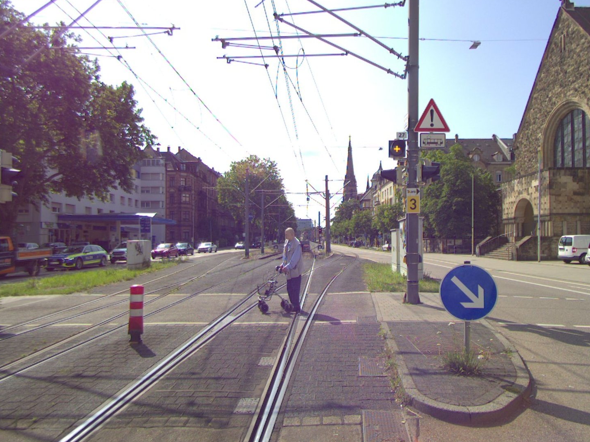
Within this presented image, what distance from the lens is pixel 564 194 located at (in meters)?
30.2

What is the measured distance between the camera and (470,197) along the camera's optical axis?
130 ft

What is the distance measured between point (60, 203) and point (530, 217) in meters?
57.7

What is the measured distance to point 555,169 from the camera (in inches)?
1195

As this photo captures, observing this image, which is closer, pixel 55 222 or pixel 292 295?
pixel 292 295

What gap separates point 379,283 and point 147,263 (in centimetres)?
1389

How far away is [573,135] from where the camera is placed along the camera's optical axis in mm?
33591

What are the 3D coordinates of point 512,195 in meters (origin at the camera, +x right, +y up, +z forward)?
(19.45, 2.20, 35.39)

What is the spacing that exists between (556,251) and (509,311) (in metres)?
22.8

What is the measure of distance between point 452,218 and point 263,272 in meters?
32.9

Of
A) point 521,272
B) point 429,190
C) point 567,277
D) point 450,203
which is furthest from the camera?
point 429,190

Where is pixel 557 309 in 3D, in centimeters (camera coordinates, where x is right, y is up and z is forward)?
(549, -178, 821)

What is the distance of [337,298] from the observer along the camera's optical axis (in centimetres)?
932

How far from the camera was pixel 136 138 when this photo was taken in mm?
37225

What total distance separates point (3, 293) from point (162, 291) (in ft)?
14.4

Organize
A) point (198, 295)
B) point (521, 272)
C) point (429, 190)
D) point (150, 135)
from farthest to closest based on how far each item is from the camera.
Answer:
point (429, 190)
point (150, 135)
point (521, 272)
point (198, 295)

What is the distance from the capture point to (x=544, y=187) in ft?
100.0

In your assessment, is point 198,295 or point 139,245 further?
point 139,245

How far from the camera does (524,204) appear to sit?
36.5 m

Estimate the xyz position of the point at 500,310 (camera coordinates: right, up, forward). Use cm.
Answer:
(409, -171, 784)

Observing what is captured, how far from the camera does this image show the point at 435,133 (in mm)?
9116

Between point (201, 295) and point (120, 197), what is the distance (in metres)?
72.8

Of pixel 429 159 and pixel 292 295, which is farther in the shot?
pixel 429 159
